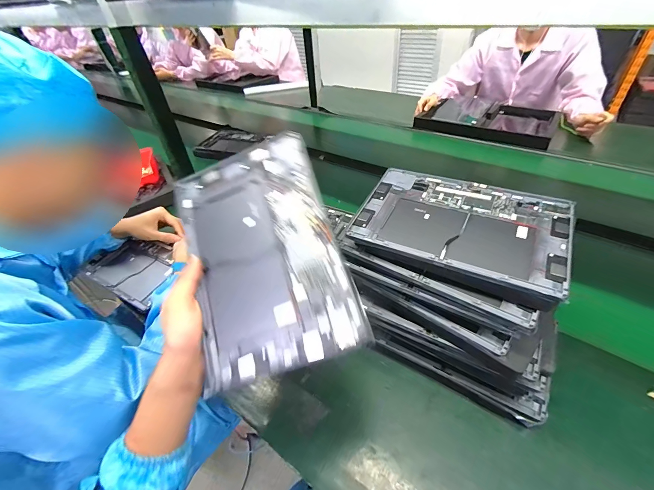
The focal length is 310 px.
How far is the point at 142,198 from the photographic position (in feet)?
2.956

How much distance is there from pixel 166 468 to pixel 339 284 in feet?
0.886

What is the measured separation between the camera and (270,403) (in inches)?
18.51

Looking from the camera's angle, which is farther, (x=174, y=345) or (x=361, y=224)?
(x=361, y=224)

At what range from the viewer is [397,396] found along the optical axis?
17.67 inches

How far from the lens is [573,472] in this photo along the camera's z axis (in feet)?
1.206

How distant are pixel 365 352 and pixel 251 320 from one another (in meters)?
0.237

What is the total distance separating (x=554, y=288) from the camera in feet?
1.050

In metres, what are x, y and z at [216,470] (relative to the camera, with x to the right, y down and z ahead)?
(-0.362, 0.743, 1.006)

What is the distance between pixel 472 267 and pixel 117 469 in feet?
1.420

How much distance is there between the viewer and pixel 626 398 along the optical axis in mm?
409

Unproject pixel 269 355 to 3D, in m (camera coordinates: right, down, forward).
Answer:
(-0.058, 0.111, 0.306)

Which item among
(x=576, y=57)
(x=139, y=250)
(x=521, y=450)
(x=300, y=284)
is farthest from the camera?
(x=576, y=57)

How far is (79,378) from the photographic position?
366mm

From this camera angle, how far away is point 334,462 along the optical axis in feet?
1.310

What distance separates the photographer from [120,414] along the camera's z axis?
386 mm

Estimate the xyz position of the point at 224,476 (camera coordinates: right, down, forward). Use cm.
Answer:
(-33.3, 75.1, 99.4)

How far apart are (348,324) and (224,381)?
137 mm

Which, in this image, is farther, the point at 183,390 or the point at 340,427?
the point at 340,427

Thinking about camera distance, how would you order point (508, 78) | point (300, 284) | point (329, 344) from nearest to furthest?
point (329, 344)
point (300, 284)
point (508, 78)

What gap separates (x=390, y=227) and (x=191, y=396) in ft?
1.035

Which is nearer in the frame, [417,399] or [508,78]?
[417,399]

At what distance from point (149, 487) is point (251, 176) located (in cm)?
35.0
